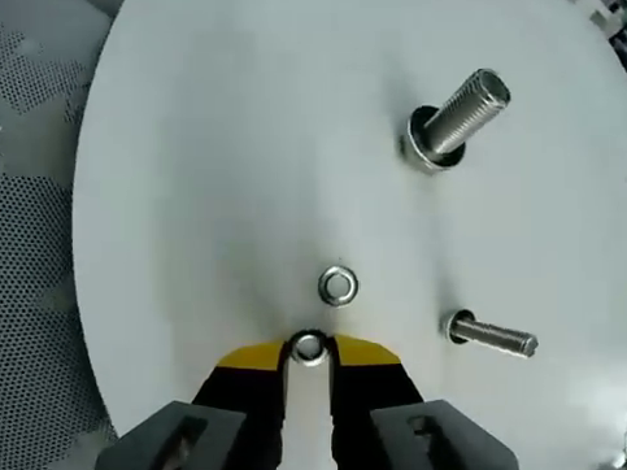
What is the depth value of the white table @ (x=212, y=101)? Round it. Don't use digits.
Fourteen centimetres
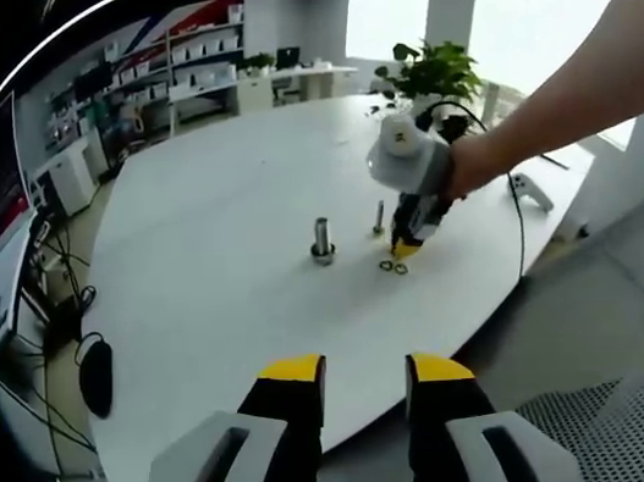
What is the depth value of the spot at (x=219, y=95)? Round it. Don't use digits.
Four hundred thirty-seven centimetres
